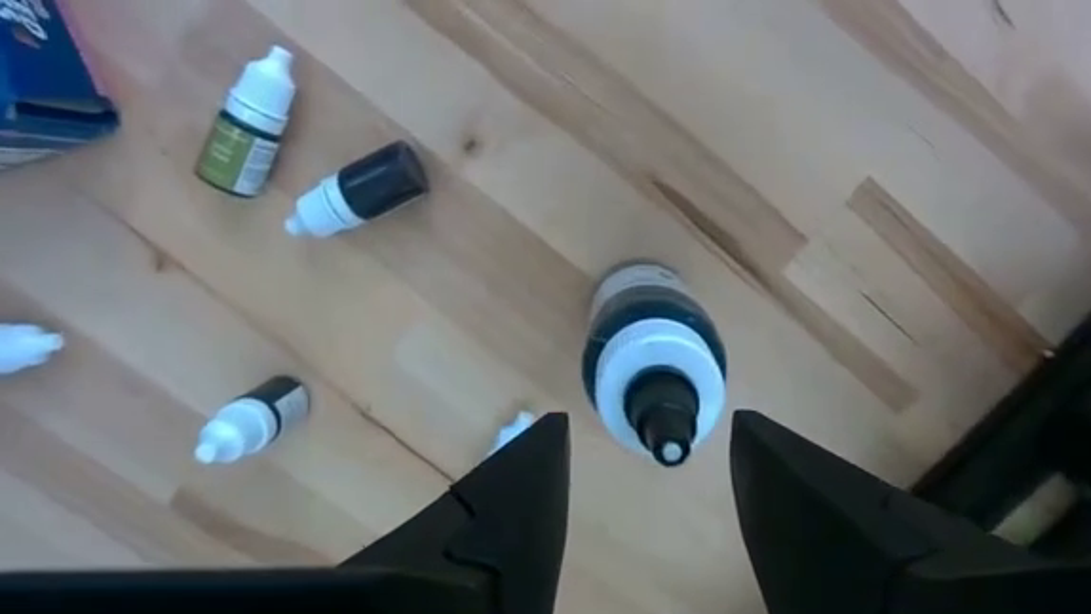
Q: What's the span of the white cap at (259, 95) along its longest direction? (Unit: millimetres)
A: 26mm
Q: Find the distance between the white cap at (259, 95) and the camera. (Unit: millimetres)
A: 190mm
